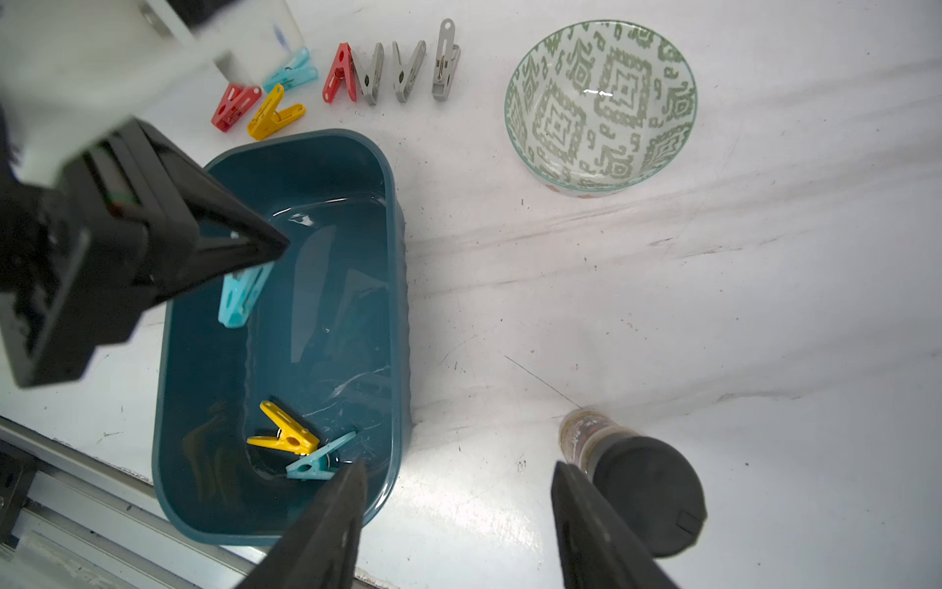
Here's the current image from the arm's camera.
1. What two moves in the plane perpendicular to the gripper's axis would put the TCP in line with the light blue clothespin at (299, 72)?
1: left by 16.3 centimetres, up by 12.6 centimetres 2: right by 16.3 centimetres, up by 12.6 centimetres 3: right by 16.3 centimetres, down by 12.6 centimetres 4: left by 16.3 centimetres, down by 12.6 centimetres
1
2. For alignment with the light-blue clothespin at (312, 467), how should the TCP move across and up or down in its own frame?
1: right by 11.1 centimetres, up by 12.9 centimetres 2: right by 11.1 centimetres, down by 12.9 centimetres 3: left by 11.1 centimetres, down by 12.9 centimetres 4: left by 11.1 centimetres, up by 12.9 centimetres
3
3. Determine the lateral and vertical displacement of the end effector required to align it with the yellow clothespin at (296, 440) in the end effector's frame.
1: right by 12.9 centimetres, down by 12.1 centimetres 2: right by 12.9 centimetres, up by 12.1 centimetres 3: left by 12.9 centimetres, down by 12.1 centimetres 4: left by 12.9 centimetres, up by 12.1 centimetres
3
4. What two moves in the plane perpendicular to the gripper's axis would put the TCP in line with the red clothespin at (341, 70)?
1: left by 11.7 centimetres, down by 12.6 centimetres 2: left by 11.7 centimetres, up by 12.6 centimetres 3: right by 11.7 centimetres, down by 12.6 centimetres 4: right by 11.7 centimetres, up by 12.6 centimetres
2
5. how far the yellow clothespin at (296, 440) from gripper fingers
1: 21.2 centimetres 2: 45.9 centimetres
1
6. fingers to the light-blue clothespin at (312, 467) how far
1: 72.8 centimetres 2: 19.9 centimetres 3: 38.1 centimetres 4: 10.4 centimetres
2
